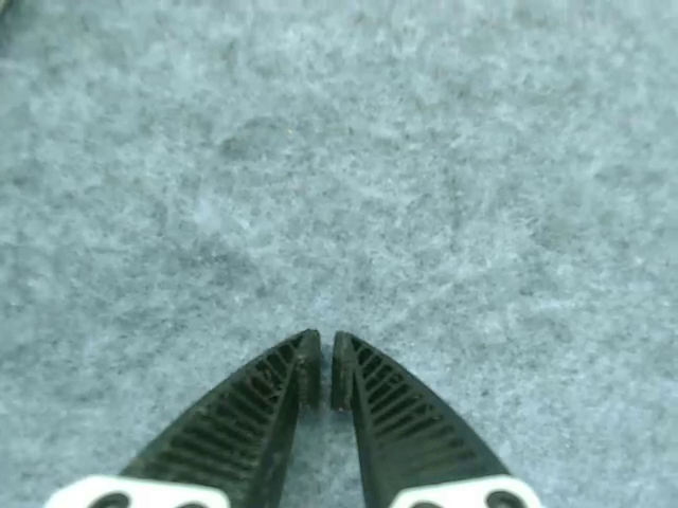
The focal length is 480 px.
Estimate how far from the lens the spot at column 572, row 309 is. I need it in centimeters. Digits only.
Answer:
12.4
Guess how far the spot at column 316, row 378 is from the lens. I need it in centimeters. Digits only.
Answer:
11.1
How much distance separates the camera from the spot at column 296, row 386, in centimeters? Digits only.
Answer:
10.5
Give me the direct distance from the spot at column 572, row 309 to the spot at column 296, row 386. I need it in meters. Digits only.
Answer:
0.074
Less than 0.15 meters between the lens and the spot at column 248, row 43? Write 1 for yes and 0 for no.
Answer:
1
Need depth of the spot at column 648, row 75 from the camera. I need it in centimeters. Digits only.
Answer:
12.6
